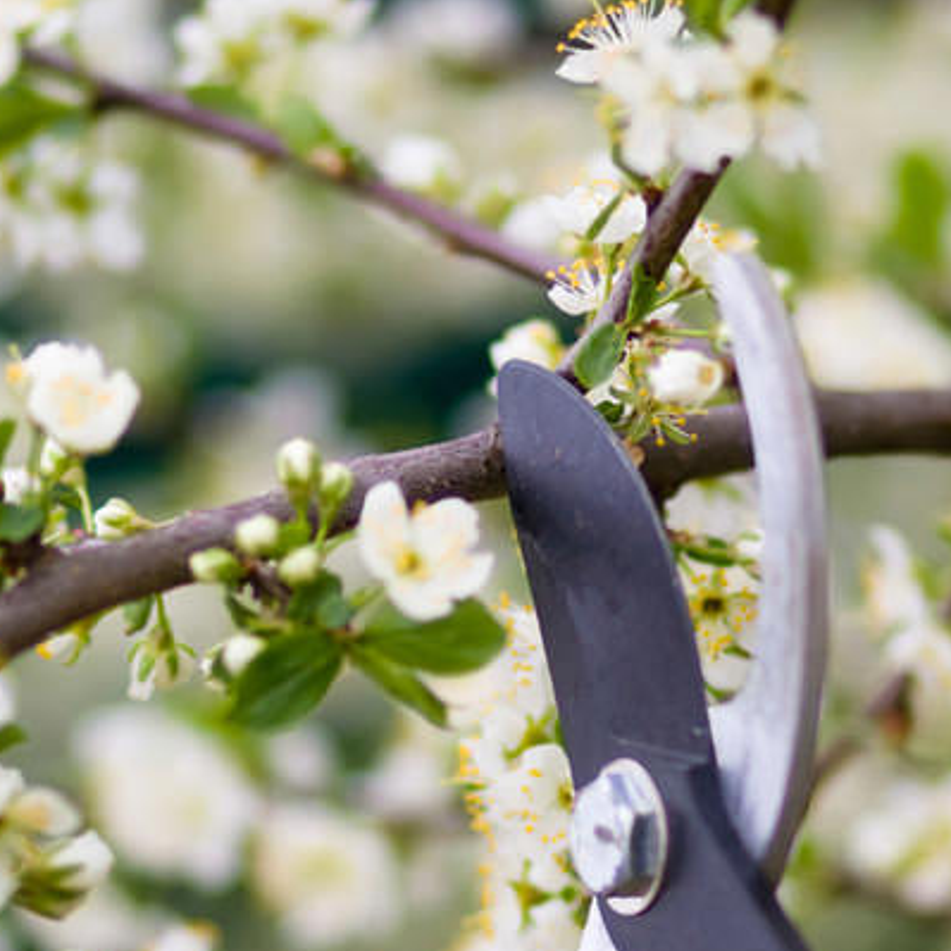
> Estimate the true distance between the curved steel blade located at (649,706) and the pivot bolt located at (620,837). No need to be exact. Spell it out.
twenty-seven millimetres
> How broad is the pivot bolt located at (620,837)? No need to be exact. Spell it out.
fifteen millimetres
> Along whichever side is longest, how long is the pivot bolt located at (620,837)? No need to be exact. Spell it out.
twenty-four millimetres
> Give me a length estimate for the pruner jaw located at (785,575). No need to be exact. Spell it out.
ninety-four millimetres
